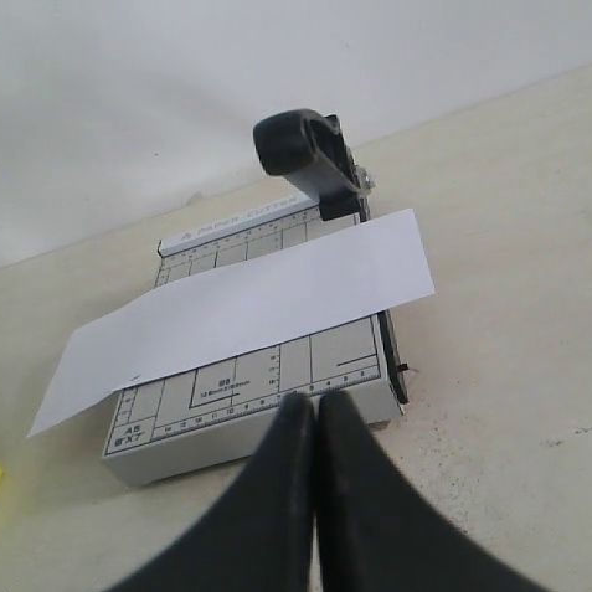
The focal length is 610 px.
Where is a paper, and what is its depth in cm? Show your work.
Location: (209, 317)
Opposite edges: (54, 375), (421, 246)
Apparent span = sqrt((421 - 54)**2 + (375 - 246)**2) = 389 px
True span ~ 27.9 cm
Distance = focal length * true span / apparent span = 610 * 27.9 / 389 = 43.8 cm
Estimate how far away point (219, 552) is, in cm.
6.7
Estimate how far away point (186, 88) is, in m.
0.583
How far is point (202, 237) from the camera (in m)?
0.522
